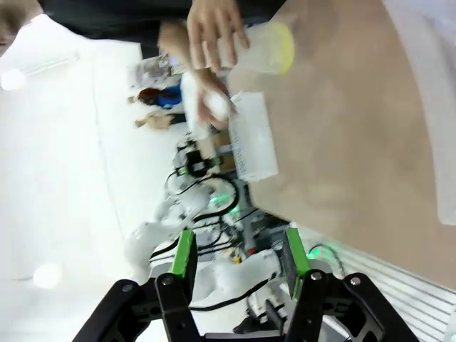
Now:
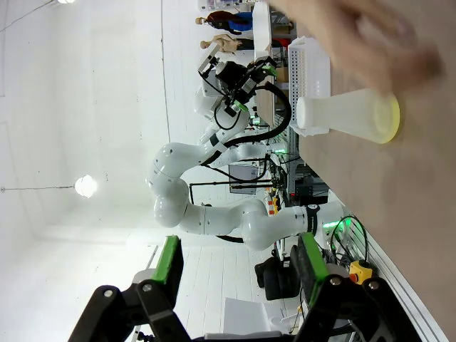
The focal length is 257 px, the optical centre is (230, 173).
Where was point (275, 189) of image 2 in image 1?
[234, 248]
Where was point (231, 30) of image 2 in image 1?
[161, 106]
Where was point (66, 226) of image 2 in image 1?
[32, 323]
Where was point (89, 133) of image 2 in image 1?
[38, 225]
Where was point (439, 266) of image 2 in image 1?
[414, 234]
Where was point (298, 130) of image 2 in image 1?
[249, 177]
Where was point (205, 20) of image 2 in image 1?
[137, 98]
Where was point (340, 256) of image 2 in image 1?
hidden
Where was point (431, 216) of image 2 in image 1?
[392, 199]
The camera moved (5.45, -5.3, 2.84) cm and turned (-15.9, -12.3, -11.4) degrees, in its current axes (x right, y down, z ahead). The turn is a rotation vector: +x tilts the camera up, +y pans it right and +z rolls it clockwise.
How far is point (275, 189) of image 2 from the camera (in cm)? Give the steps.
Same point in image 1: (234, 248)
Lens distortion: small
With the camera's turn undone = (234, 248) rotated by (15.9, 12.3, 11.4) degrees = (281, 180)
Parallax in y = 180 - 189 = -9 px, too small to triangulate
Depth by eye ≈ 240.3 cm
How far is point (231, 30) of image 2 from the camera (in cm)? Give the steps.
Same point in image 1: (161, 106)
Lens distortion: too large to triangulate
Depth by eye ≈ 406.2 cm
